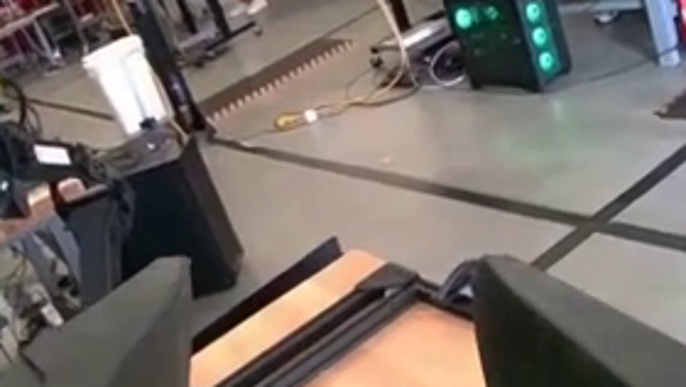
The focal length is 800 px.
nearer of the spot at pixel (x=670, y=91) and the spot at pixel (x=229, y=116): The spot at pixel (x=670, y=91)
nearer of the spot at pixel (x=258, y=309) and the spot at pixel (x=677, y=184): The spot at pixel (x=258, y=309)
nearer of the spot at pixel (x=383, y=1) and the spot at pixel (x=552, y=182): The spot at pixel (x=552, y=182)
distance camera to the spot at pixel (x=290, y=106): 16.5 feet
